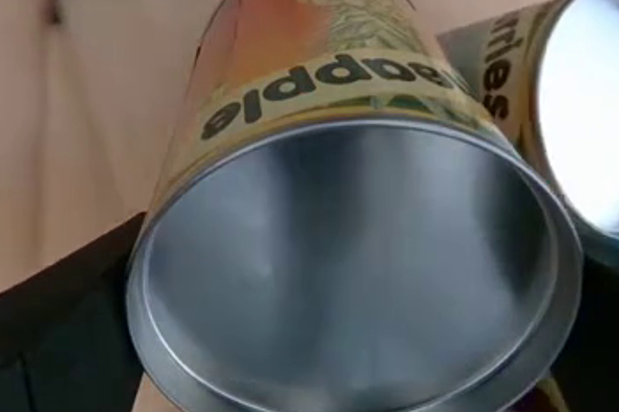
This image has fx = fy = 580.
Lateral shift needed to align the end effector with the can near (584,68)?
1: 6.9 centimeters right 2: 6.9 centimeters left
1
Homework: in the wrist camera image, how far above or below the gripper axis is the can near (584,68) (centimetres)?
1.8 centimeters up
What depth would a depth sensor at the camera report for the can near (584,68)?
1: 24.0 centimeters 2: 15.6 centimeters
2
